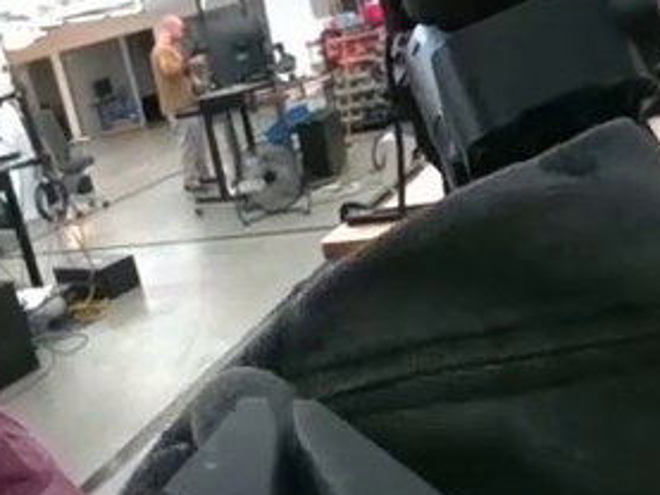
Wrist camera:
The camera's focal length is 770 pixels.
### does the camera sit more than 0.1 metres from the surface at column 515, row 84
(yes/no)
Yes.

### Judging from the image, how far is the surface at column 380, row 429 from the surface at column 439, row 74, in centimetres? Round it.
15 centimetres.

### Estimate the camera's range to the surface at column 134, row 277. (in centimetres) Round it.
444 centimetres.

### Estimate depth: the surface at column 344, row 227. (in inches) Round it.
76 inches.

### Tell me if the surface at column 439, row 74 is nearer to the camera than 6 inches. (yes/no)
No.

